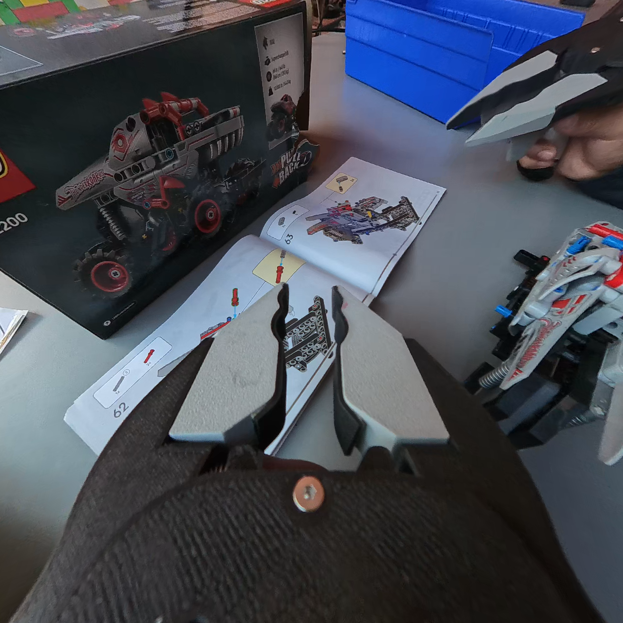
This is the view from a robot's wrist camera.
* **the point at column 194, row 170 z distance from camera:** 0.188 m
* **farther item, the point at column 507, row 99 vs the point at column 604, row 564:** the point at column 507, row 99
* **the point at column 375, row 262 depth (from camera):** 0.225 m
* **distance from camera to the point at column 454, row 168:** 0.334 m
